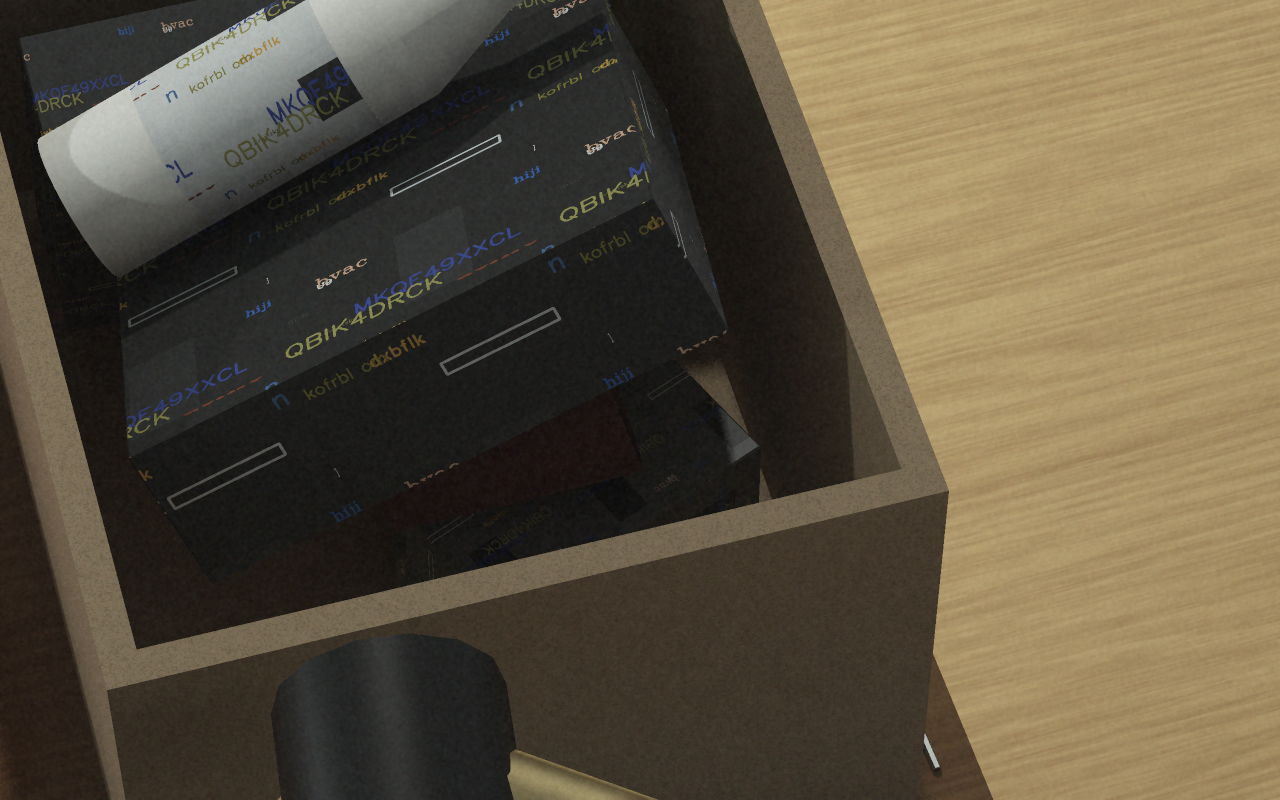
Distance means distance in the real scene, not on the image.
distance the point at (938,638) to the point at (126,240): 1.16 metres
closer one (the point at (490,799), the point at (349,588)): the point at (490,799)
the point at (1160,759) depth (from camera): 2.80 metres
